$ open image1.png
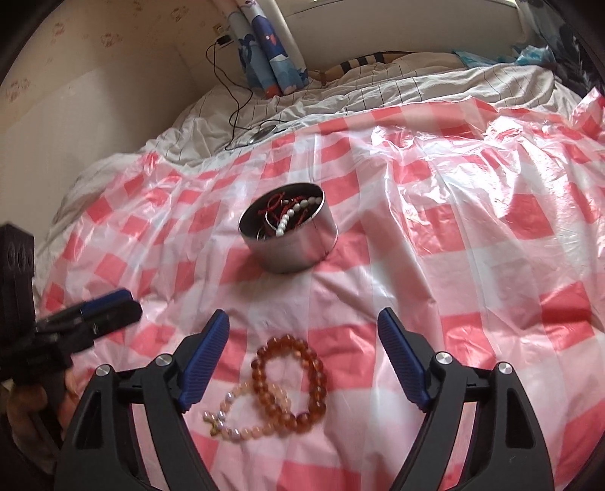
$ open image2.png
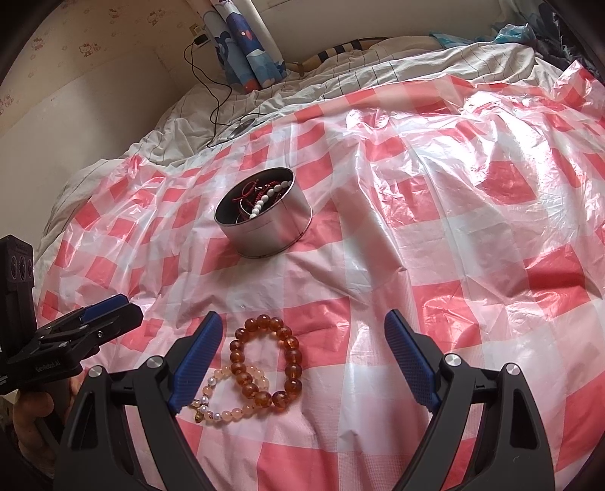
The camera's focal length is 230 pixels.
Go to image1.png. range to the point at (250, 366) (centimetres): 17.7
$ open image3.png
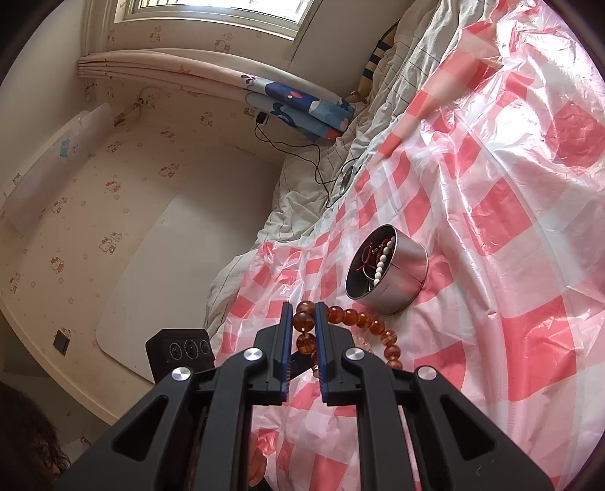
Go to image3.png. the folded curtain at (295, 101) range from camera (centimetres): 79.3
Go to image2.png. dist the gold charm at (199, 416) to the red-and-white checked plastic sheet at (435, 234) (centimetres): 23.7
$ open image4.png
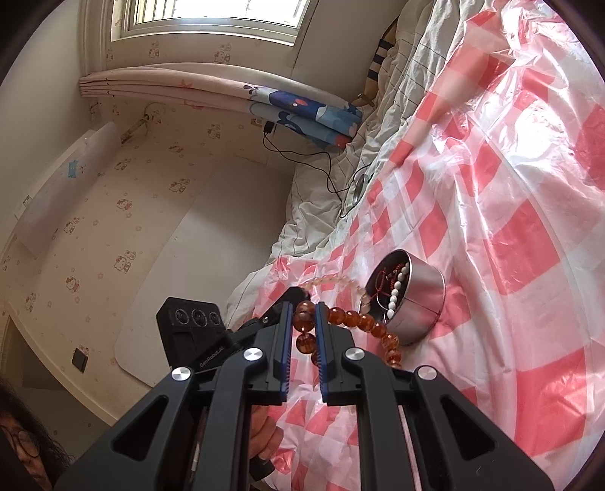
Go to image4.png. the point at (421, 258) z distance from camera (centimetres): 26.5
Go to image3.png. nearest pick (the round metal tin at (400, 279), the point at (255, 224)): round metal tin at (400, 279)
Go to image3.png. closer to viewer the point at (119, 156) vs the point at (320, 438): point at (320, 438)
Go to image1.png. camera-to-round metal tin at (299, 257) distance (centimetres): 22.2
